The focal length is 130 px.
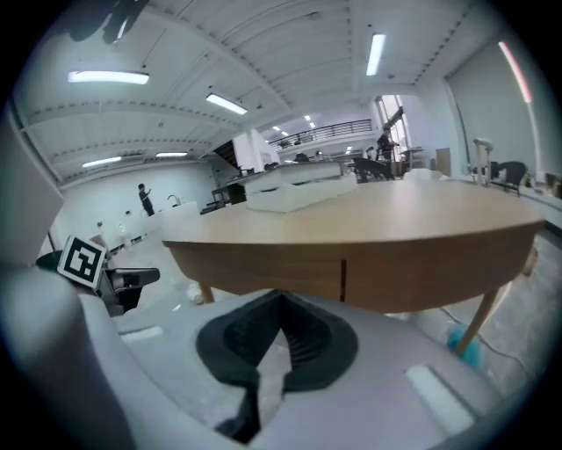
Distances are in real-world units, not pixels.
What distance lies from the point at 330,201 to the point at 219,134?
559.8 cm

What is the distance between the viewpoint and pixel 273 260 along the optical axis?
4.72 inches

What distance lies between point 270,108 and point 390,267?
479.2cm

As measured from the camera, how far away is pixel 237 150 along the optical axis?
14.661 feet

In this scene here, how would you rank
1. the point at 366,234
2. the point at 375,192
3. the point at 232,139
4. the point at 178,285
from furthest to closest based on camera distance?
the point at 232,139 → the point at 178,285 → the point at 375,192 → the point at 366,234

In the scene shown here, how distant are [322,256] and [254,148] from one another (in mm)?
4906

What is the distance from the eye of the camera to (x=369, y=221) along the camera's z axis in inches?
4.44

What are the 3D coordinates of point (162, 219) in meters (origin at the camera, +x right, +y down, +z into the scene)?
(-1.859, -0.086, 1.664)

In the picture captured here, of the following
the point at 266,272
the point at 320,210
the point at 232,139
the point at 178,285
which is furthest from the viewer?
the point at 232,139

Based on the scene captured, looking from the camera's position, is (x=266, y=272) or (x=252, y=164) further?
(x=252, y=164)

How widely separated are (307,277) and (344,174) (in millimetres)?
273

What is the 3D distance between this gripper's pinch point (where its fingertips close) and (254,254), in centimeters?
3.7

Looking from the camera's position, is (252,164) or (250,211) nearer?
(250,211)

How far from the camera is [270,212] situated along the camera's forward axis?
24.3 centimetres

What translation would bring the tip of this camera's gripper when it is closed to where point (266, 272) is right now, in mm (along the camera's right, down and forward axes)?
(-9, -5, 25)

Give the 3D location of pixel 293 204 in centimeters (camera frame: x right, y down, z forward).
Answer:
(2.0, -3.4, 21.6)

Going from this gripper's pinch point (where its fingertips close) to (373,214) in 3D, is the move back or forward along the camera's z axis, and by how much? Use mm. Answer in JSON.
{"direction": "forward", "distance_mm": 21}

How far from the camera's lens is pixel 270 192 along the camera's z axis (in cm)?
23.8

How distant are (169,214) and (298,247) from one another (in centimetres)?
247.7

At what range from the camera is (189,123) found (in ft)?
9.114

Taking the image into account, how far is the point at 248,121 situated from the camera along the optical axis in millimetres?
3757

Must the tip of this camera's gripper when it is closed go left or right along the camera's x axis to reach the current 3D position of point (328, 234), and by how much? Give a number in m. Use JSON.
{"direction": "right", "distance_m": 0.046}

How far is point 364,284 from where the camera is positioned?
0.320 feet

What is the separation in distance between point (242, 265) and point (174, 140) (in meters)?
5.493

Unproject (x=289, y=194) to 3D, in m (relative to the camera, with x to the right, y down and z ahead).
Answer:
(0.012, -0.049, 0.210)

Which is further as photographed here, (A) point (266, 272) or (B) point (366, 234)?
(A) point (266, 272)

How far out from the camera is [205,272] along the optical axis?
0.196 meters
